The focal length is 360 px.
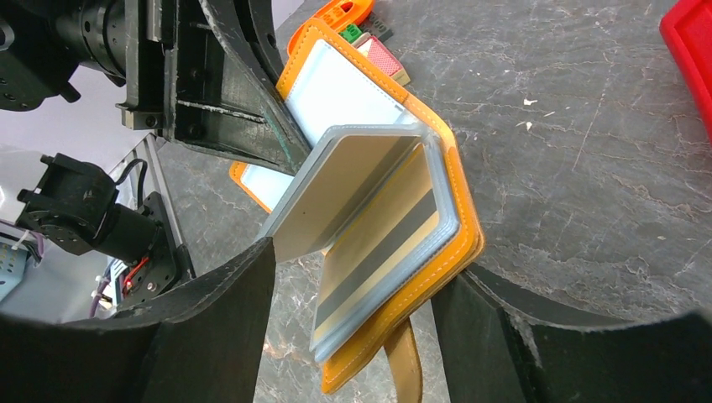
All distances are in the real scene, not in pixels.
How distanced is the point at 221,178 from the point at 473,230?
442 mm

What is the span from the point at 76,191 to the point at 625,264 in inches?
19.30

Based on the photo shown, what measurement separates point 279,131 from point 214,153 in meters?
0.04

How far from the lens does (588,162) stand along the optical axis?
9.97 inches

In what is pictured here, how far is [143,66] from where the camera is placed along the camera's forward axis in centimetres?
18.5

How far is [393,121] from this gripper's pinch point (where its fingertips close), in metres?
0.06

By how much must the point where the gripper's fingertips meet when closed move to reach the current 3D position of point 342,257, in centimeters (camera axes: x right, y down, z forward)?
(-0.3, 0.7, 0.8)

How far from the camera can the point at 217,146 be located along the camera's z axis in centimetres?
19.7

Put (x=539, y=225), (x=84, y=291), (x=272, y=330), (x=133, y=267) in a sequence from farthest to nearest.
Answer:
1. (x=84, y=291)
2. (x=133, y=267)
3. (x=272, y=330)
4. (x=539, y=225)

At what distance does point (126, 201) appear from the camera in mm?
589

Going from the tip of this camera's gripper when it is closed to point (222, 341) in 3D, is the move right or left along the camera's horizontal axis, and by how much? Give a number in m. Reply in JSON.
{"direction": "left", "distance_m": 0.031}

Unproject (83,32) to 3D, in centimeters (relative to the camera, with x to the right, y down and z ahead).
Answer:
(-15.9, -10.0, 21.1)

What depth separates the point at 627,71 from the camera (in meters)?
0.27

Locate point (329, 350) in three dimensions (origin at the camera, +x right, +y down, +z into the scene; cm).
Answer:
(-0.9, 5.4, 13.1)

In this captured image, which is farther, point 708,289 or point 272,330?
point 272,330

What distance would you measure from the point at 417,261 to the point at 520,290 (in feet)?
0.10

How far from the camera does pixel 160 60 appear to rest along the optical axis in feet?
0.64

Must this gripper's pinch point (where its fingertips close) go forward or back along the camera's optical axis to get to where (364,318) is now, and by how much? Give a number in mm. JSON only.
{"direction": "back", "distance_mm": 26}

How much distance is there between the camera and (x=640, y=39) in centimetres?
27.9

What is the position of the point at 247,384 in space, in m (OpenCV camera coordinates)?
(-0.032, 0.055, 0.109)

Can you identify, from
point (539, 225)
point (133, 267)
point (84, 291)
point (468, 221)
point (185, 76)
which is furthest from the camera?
point (84, 291)

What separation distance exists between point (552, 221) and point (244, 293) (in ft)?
0.72

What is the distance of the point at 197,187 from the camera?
1.672ft

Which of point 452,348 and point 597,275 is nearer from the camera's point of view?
point 452,348

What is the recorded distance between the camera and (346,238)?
16.4 cm

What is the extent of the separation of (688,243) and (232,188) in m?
0.43

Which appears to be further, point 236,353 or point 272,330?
point 272,330
